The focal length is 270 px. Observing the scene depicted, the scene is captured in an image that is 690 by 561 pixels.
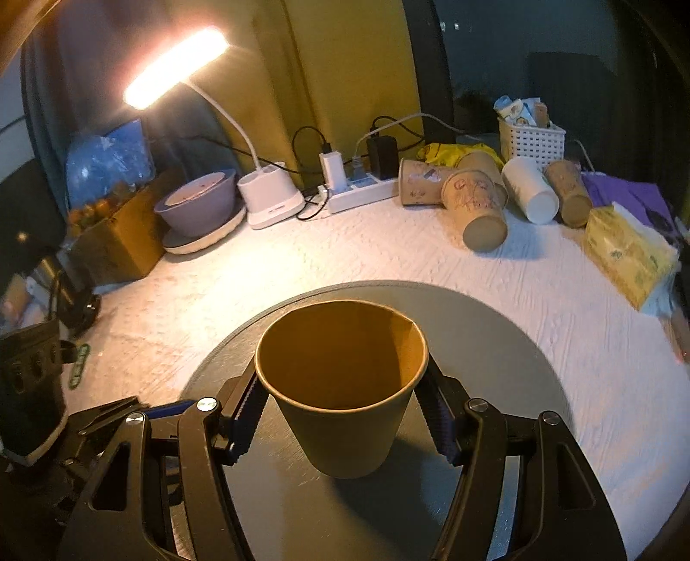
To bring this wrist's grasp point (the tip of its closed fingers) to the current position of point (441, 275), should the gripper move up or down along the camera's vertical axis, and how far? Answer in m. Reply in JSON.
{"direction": "up", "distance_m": 0.044}

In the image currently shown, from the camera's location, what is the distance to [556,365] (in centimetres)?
14.7

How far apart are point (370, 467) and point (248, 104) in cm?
47.3

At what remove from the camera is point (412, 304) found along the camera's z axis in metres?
0.230

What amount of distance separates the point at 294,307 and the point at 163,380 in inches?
6.49

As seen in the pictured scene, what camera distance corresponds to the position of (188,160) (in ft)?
1.501

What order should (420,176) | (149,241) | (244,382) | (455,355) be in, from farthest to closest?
(149,241) → (420,176) → (455,355) → (244,382)

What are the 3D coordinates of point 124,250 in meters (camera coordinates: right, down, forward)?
(-0.368, -0.054, 0.337)

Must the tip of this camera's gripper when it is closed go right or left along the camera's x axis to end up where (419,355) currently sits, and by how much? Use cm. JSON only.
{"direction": "right", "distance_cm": 3.0}

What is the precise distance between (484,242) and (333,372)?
217 millimetres

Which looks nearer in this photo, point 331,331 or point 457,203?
point 331,331

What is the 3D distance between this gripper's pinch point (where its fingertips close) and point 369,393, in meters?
0.030

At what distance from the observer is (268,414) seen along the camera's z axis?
17.7 cm

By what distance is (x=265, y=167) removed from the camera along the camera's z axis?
16.82 inches

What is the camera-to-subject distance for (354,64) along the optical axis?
30.5 centimetres

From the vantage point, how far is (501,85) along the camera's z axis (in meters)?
0.358

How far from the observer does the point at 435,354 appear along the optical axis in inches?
7.38

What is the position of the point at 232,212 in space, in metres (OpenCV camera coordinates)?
(-0.195, -0.126, 0.436)

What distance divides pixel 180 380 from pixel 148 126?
0.533 metres

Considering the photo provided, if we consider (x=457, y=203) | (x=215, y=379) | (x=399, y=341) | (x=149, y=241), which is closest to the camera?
(x=399, y=341)

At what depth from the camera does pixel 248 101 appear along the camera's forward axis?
33.4 centimetres

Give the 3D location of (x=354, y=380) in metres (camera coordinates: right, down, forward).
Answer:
(0.007, 0.053, 0.137)

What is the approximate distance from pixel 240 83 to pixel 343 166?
0.228 meters

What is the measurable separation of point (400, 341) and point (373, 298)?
130 mm

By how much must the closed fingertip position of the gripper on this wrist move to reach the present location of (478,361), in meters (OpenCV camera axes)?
(0.100, 0.022, 0.042)

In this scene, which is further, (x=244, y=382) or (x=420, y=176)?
(x=420, y=176)

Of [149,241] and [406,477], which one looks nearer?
[406,477]
